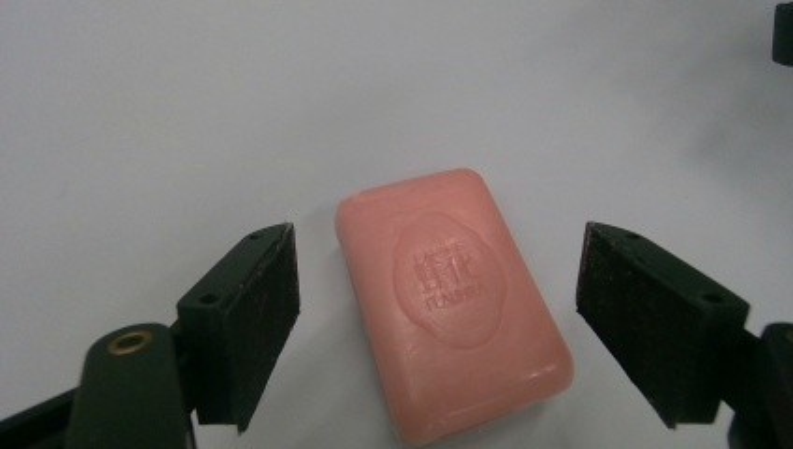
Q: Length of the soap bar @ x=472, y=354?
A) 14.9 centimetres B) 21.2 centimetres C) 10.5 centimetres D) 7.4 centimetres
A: D
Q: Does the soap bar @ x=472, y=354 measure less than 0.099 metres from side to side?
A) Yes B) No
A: A
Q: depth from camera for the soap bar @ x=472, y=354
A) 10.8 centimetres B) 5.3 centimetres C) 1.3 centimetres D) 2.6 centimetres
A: A
